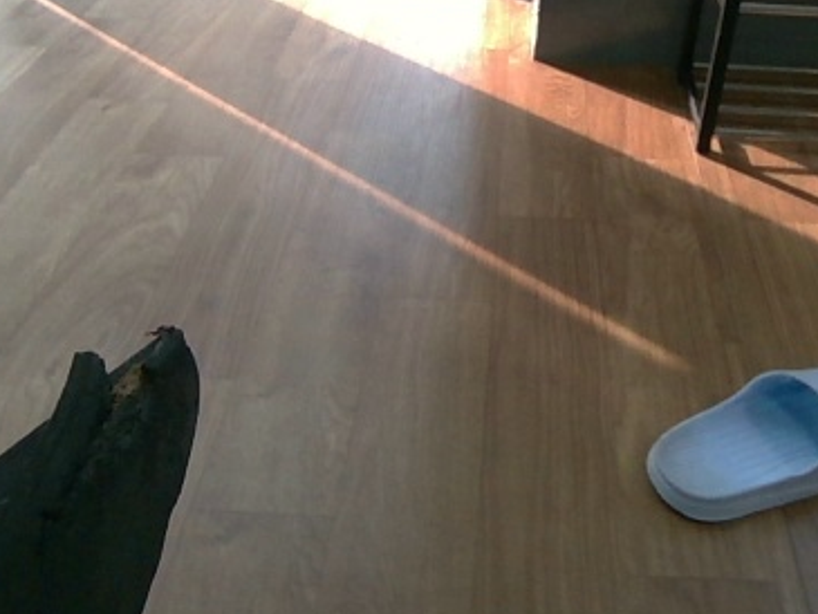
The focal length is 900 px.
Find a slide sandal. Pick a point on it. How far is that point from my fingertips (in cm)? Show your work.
Where the fingertips would meet: at (550, 362), depth ≈ 10.2 cm
Slide sandal: at (798, 435), depth ≈ 67.6 cm
Ahead = object depth - fingertip depth = 67.6 - 10.2 = 57.4 cm
Right of the fingertips ≈ 23.9 cm
Down from the fingertips ≈ 17.7 cm
Straight-line distance = √(ahead² + right² + down²) = √(57.4² + 23.9² + 17.7²) = 64.6 cm
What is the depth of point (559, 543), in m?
0.633
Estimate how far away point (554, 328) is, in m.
0.795
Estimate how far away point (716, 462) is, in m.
0.660
